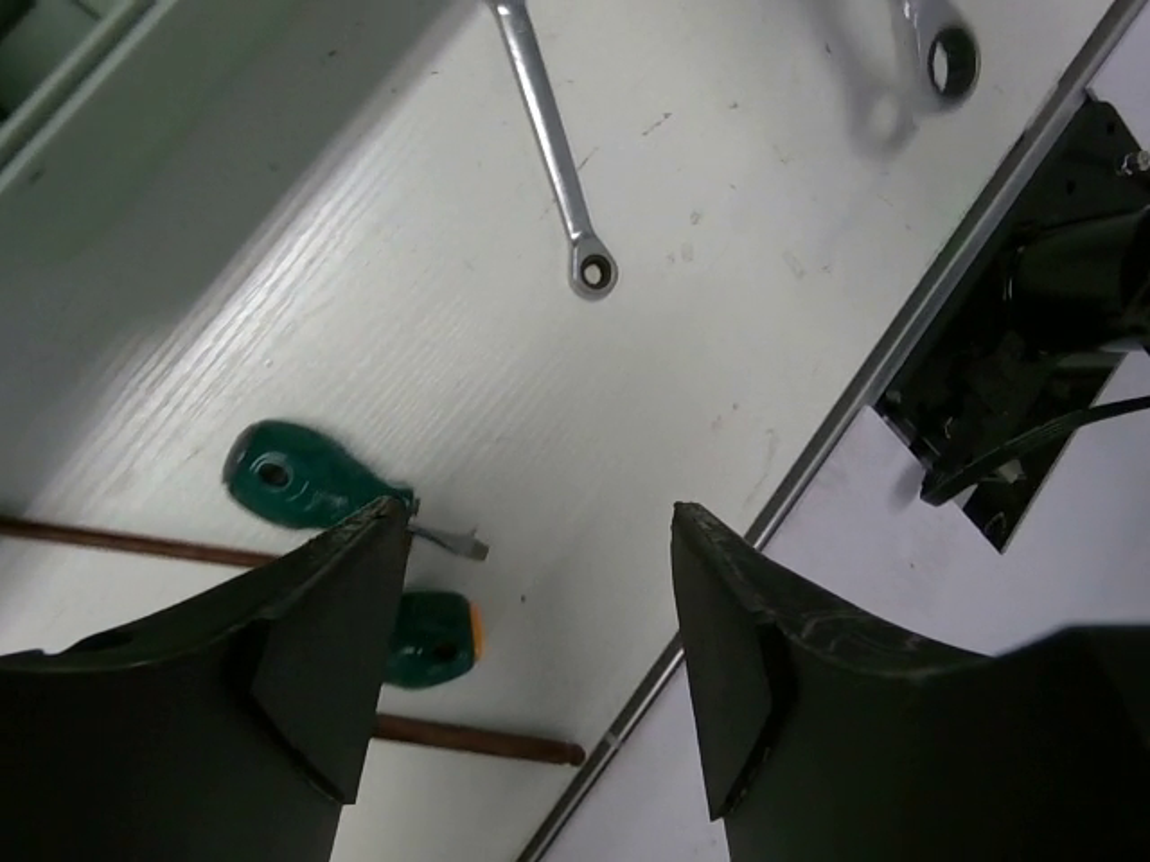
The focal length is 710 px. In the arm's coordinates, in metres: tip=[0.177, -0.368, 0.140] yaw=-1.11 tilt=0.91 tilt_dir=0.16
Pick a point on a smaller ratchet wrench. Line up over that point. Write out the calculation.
Smaller ratchet wrench: pixel (593, 277)
Where the gripper would land: (432, 472)
Error right in the image ~ 0.063 m
Error up in the image ~ 0.076 m
Image right, in the arm's axes = (cos(yaw), sin(yaw)) = (cos(-1.11), sin(-1.11)) = (0.445, -0.896)
Image up, in the arm's axes = (-sin(yaw), cos(yaw)) = (0.896, 0.445)
Move = error right * image right + error up * image up = 0.063 * (0.445, -0.896) + 0.076 * (0.896, 0.445) = (0.096, -0.023) m
Goal = tip + move = (0.177, -0.368) + (0.096, -0.023) = (0.273, -0.391) m
Length of the move = sqrt(0.096**2 + (-0.023)**2) = 0.099 m
Lined up to begin with (within 0.02 m)? 0.099 >= 0.02, so no
